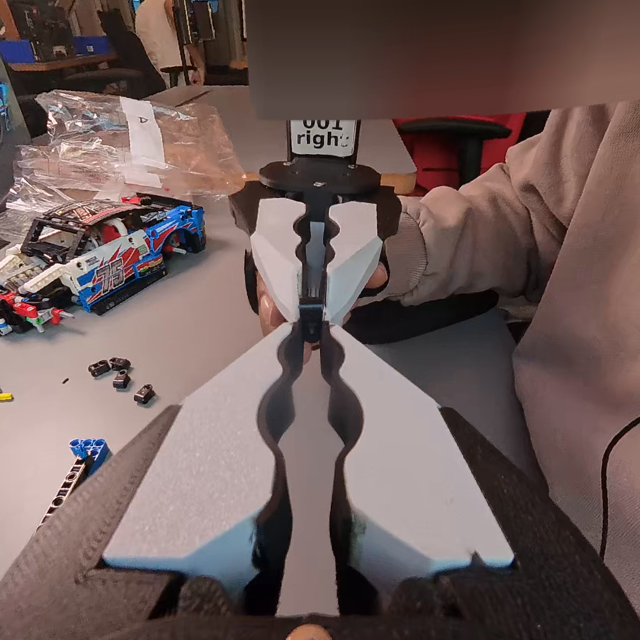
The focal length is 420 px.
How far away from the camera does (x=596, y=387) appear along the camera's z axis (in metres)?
0.226

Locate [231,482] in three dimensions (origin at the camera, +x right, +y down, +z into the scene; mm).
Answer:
(-16, 30, 74)

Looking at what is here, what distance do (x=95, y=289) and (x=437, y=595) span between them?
0.426 metres

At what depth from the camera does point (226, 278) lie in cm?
46.8

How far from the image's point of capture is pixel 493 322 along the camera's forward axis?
0.392 m

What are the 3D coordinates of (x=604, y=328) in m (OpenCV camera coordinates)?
(0.156, 0.006, 0.232)

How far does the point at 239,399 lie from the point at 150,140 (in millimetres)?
579

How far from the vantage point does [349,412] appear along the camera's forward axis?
0.319 feet

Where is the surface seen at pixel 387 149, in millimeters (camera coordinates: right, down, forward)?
(125, -308, 813)

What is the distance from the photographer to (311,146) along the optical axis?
276mm

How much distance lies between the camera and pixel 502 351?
0.356 metres

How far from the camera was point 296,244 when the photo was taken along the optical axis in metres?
0.192

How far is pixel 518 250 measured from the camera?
374 millimetres

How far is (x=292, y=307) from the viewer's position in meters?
0.164
